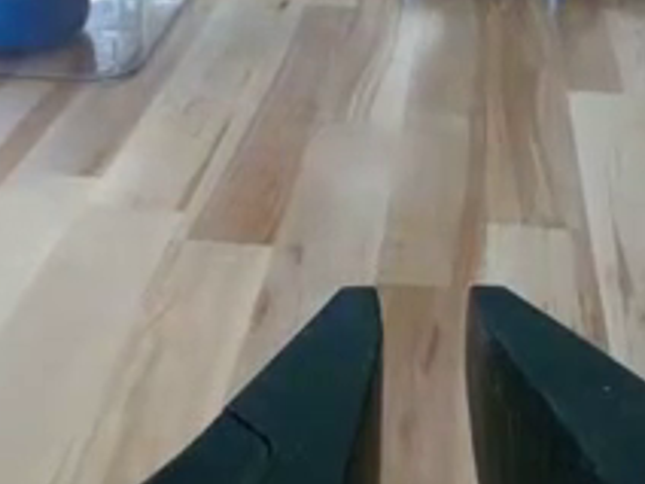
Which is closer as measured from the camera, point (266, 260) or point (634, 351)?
point (634, 351)

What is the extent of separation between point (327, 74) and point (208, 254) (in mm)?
193

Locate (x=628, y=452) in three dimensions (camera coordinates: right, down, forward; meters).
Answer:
(0.021, 0.015, 0.070)

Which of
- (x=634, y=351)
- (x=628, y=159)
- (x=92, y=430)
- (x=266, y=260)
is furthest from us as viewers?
(x=628, y=159)

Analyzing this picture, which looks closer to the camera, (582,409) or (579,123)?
(582,409)

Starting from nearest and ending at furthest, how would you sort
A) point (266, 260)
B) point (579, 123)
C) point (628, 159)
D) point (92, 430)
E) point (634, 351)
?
point (92, 430) → point (634, 351) → point (266, 260) → point (628, 159) → point (579, 123)

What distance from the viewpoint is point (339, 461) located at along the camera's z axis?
0.223 ft

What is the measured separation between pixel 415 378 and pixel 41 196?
0.673ft

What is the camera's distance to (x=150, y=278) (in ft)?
1.316

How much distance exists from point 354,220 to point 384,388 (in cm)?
11.0

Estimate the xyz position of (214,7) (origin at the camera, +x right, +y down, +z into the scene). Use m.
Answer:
(-0.074, -0.161, 0.665)

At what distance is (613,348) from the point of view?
366mm

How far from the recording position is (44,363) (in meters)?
0.358

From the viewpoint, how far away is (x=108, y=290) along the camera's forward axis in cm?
39.5

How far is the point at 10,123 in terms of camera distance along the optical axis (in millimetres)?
516

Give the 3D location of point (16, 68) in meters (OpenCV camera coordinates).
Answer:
(-0.175, -0.100, 0.561)

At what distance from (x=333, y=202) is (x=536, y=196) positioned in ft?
0.312

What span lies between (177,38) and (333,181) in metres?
0.203

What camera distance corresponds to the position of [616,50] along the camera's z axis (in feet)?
1.980

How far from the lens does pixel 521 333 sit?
93 mm

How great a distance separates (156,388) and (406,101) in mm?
253

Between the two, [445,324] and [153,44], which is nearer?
[445,324]

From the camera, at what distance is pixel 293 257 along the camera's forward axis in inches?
16.28
